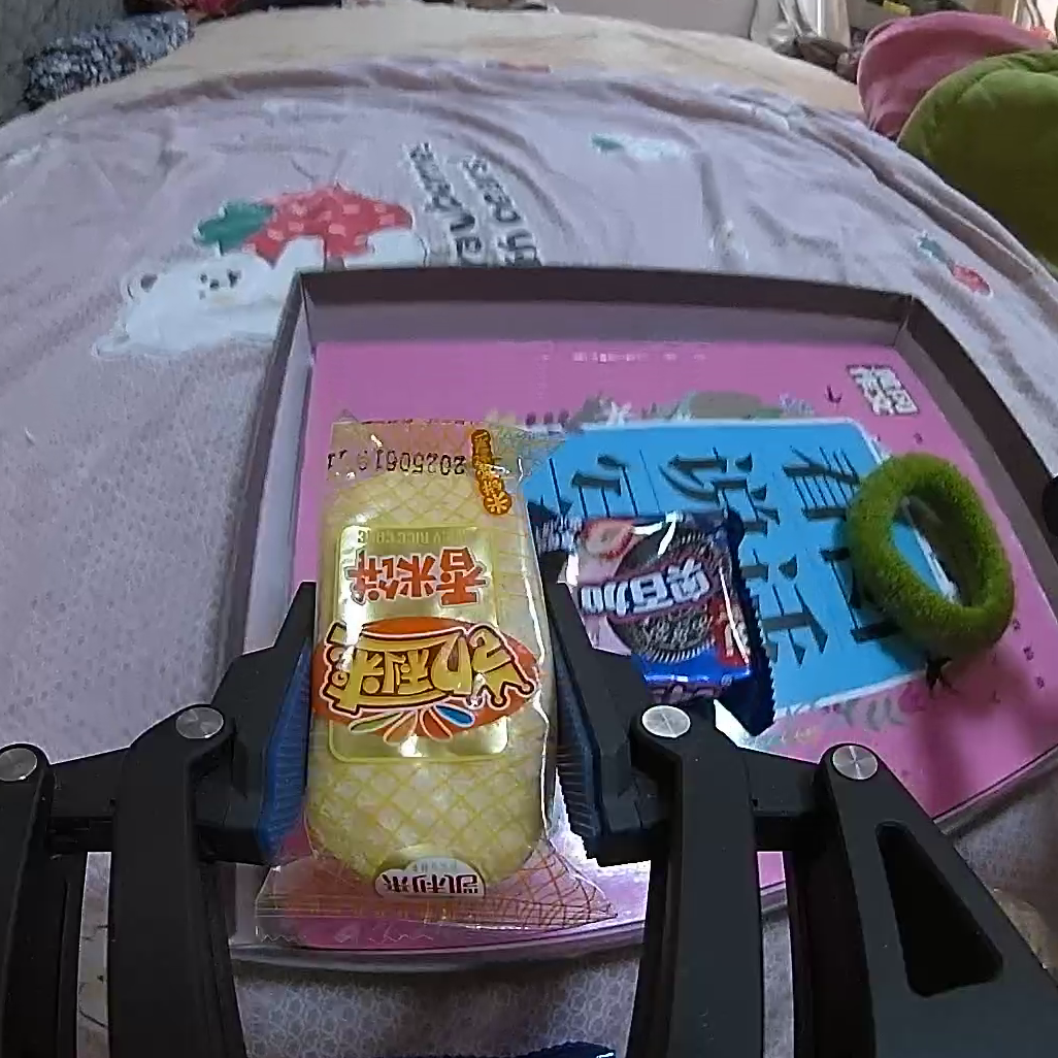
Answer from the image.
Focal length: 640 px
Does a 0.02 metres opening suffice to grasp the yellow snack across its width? No
